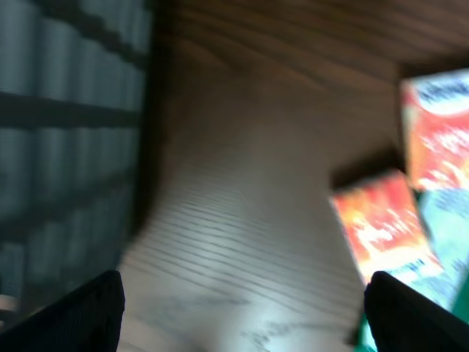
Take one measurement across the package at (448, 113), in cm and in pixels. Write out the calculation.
Actual size ≈ 7.5 cm
Opposite edges: (446, 72), (453, 187)
Apparent size = √((453 - 446)² + (187 - 72)²) = 115 px
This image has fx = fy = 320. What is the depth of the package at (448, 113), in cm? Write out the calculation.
Distance from the camera = focal length × actual size / apparent size = 320 × 7.5 / 115 = 20.9 cm
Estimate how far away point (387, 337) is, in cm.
8.4
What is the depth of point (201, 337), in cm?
27.8
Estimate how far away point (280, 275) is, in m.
0.263
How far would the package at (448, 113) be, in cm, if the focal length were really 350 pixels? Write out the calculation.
Distance from the camera = focal length × actual size / apparent size = 350 × 7.5 / 115 = 22.8 cm
